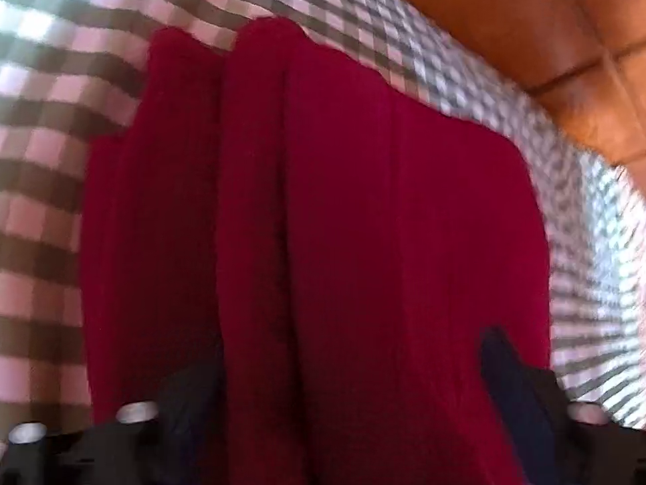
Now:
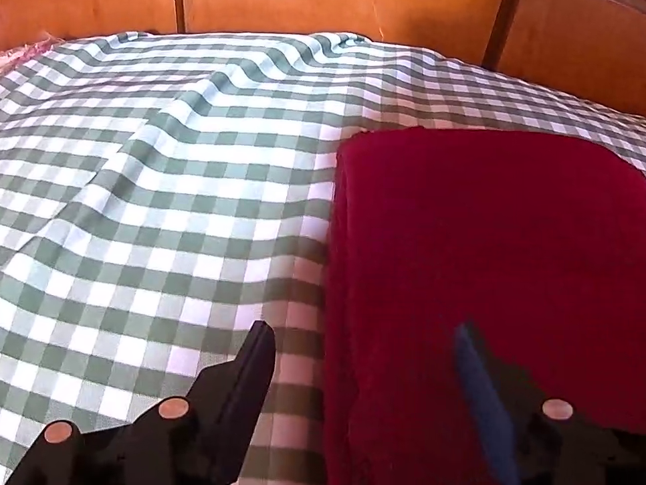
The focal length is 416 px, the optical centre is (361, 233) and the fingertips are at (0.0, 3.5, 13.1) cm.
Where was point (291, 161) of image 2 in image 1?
[43, 32]
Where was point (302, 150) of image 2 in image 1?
[63, 16]
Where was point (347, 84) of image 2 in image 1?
out of view
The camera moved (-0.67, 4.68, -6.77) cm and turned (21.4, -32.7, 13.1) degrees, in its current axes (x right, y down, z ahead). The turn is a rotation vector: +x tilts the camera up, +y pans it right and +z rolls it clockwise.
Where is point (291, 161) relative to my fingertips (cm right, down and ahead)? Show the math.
Match in image 1: (43, 32)
Lens distortion: too large to triangulate
Depth ≈ 27.3 cm
Right of the camera = (x - centre x) · depth / focal length = (291 - 361) · 27.3 / 416 = -4.6 cm
Down from the camera = (y - centre y) · depth / focal length = (161 - 233) · 27.3 / 416 = -4.7 cm
From the fingertips = (right, down, depth) - fingertips = (-4.6, -4.7, 27.3) - (0.0, 3.5, 13.1) = (-4.6, -8.2, 14.2) cm
Between the fingers? no
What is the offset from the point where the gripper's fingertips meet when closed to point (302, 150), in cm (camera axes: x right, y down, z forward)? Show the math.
Match in image 1: (63, 16)
Lens distortion: too large to triangulate
Depth ≈ 27.9 cm
Right of the camera = (x - centre x) · depth / focal length = (302 - 361) · 27.9 / 416 = -4.0 cm
Down from the camera = (y - centre y) · depth / focal length = (150 - 233) · 27.9 / 416 = -5.6 cm
From the fingertips = (right, down, depth) - fingertips = (-4.0, -5.6, 27.9) - (0.0, 3.5, 13.1) = (-4.0, -9.1, 14.8) cm
Between the fingers? no
